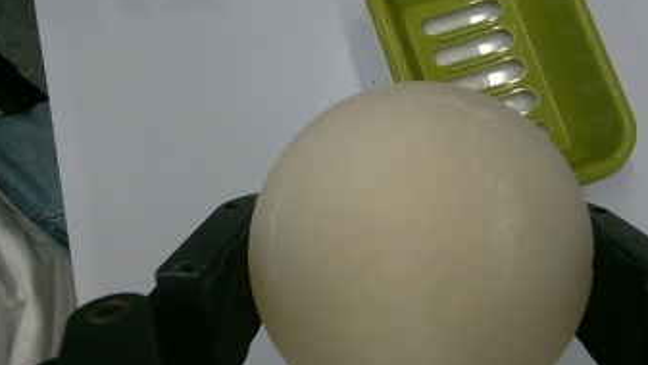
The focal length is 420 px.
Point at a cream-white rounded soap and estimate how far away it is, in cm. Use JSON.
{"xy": [422, 243], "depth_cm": 7.0}
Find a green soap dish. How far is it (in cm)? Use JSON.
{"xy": [485, 22], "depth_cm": 21.3}
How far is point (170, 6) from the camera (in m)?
0.234
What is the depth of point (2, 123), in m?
0.349
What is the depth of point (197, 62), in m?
0.228
